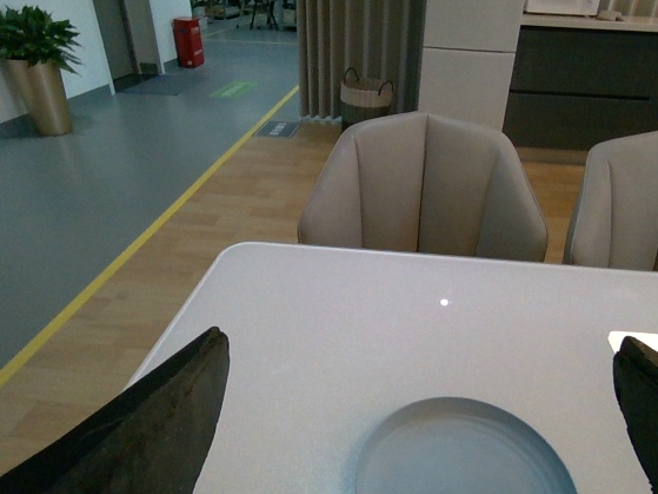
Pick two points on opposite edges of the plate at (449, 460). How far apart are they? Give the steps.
Real size ≈ 19.6 cm
Edge pixels: (359, 460), (560, 460)
Size in the image = 560 - 359 = 201 px
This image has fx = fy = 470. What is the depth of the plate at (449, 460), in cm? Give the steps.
Depth = focal length * real size / size in the image = 470 * 19.6 / 201 = 45.8 cm
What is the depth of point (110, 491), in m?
0.063
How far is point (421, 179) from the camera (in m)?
0.902
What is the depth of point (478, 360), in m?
0.606
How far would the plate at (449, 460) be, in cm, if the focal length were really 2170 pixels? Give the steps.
Depth = focal length * real size / size in the image = 2170 * 19.6 / 201 = 211.6 cm
